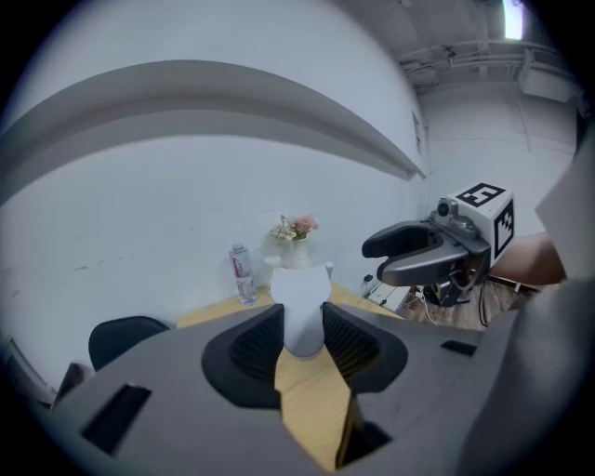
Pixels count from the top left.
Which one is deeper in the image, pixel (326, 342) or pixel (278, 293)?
pixel (278, 293)
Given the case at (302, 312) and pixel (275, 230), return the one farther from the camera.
pixel (275, 230)
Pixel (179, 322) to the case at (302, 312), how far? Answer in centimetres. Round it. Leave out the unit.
54
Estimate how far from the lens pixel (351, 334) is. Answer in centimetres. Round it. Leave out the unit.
6
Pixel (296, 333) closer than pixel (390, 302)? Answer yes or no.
Yes
